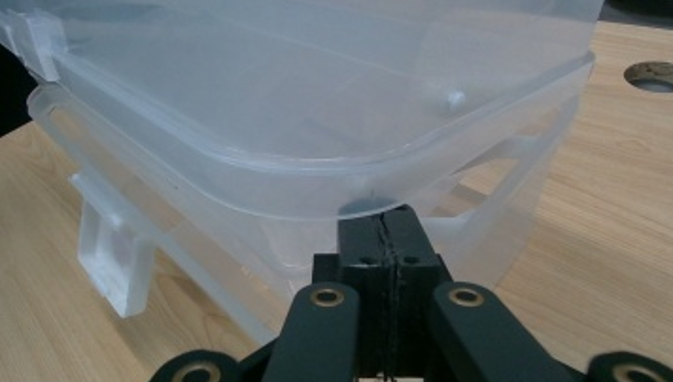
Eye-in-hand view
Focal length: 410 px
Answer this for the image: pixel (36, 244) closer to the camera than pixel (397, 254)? No
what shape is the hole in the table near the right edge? round
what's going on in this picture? a black gripper is up against the rim of a clear plastic container with its lid tilted open on a light wooden table.
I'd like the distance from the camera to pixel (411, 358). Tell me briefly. Along the camera's viewing axis, pixel (411, 358) is 8.3 centimeters out.
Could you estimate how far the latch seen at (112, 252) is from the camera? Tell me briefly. The estimated depth of the latch seen at (112, 252) from the camera is 21.4 centimeters.
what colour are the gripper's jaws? black
